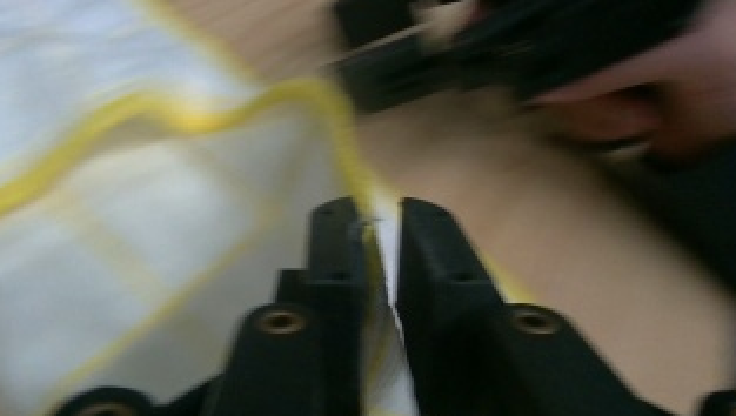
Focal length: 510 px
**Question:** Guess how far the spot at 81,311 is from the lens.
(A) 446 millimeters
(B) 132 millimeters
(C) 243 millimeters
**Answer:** B

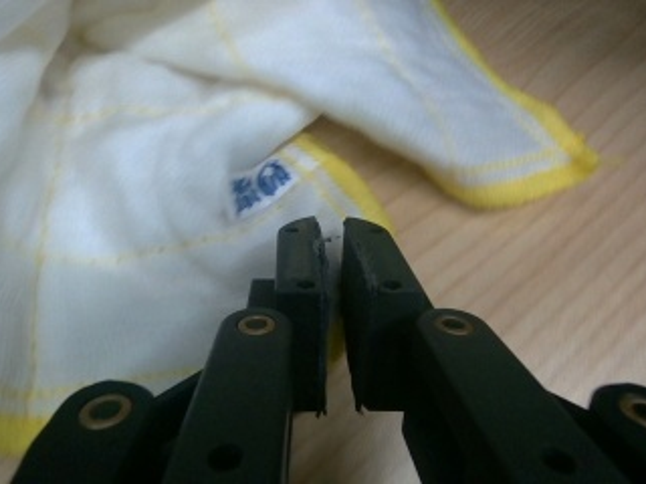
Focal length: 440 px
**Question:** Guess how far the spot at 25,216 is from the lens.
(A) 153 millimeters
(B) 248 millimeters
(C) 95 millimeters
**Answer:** C

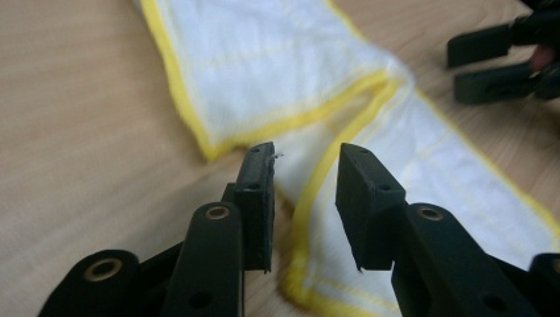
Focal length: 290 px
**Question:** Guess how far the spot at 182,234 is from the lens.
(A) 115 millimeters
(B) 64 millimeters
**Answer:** A

